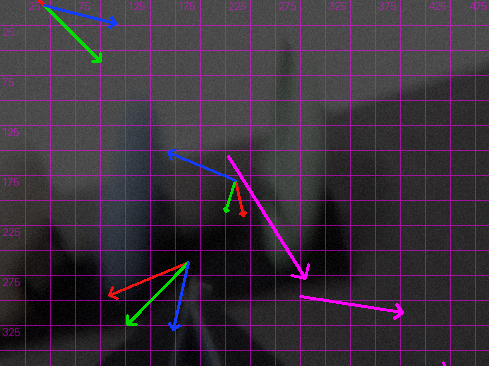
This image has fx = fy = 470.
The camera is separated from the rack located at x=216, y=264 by 48 centimeters.
